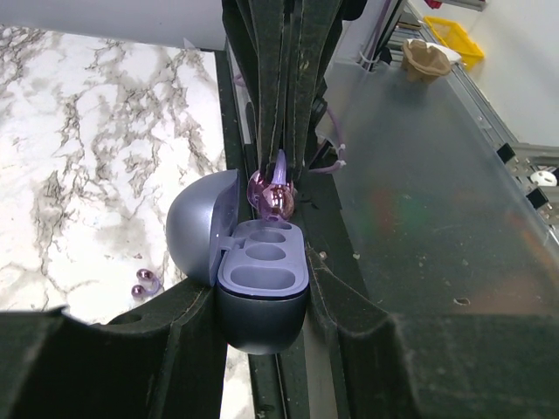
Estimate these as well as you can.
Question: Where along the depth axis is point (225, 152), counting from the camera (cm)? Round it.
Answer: around 50 centimetres

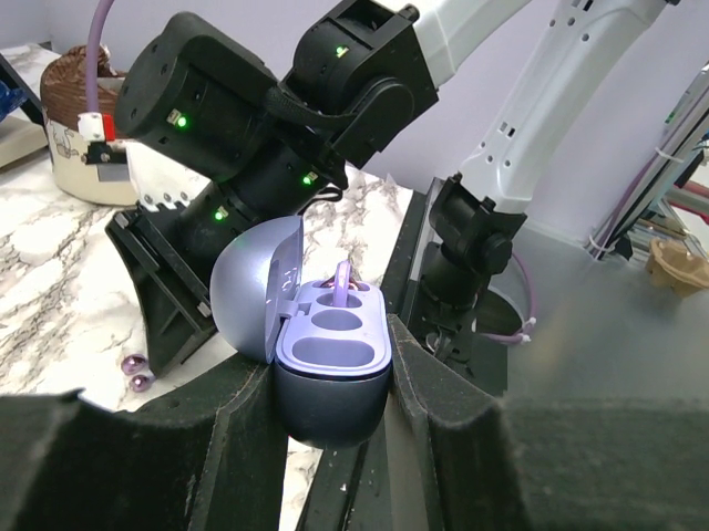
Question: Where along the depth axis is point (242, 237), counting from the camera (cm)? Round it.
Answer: around 10 centimetres

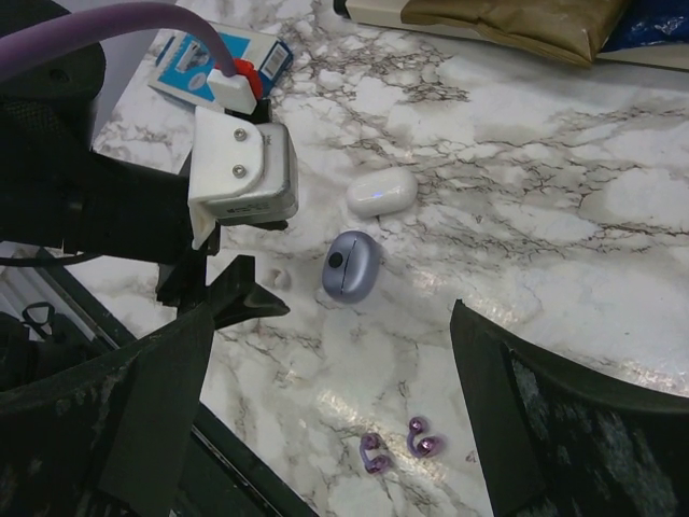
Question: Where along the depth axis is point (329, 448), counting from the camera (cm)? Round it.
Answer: around 35 centimetres

